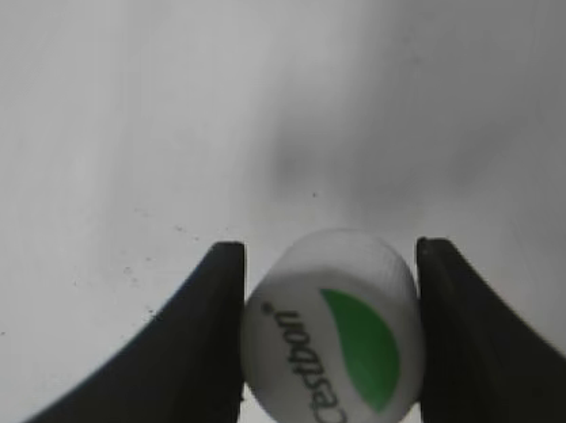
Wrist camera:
### What's the distance from my viewpoint to the point at (45, 267) (cm)?
Approx. 15.9 cm.

### Does the camera see the point at (8, 313) at a greater distance than the cap at (334, 335)?
Yes.

### How far away from the viewer does the point at (52, 378) sit (cm)?
Approx. 16.8 cm.

### From this vantage point, how far off is the point at (551, 31) (cm)?
Approx. 12.5 cm.

